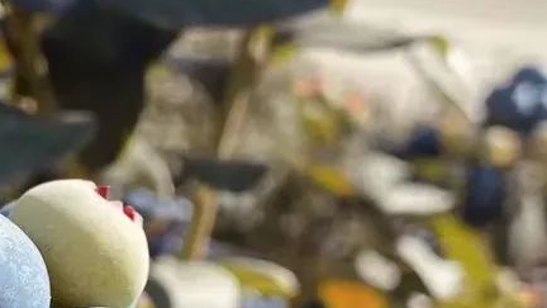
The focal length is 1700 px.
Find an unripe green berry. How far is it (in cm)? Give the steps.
Position in the image: (85, 242)
Endpoints: (33, 186), (136, 303)
Apparent span = sqrt((136 - 33)^2 + (303 - 186)^2) = 156 px
True span ≈ 1.4 cm
Distance = focal length * true span / apparent span = 1700 * 1.4 / 156 = 15.3 cm
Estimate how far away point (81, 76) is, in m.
0.266
